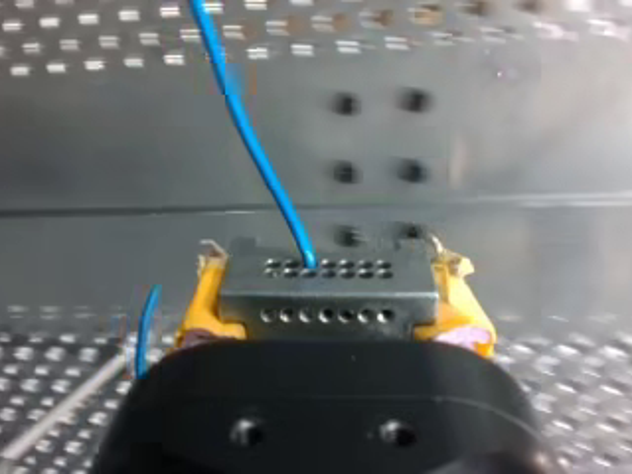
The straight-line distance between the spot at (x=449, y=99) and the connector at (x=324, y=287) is 17 centimeters.
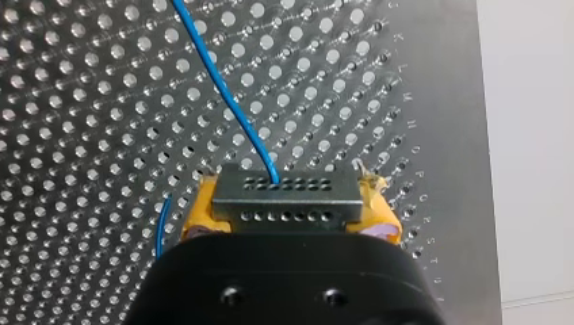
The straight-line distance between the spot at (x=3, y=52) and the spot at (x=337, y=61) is 24 centimeters.
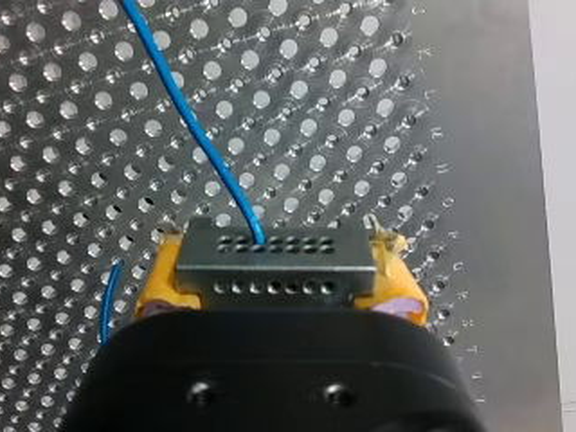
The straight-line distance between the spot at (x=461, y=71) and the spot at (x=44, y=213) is 25 centimeters.
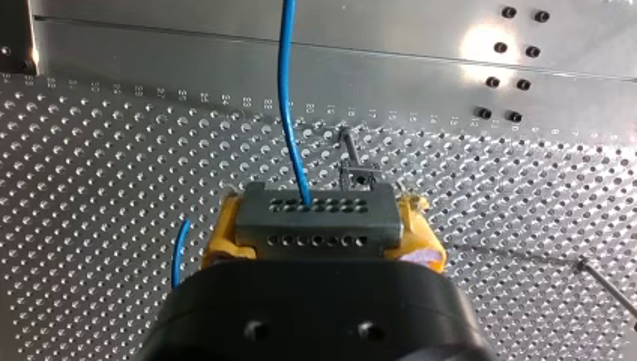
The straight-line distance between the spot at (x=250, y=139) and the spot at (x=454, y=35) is 22 centimeters.
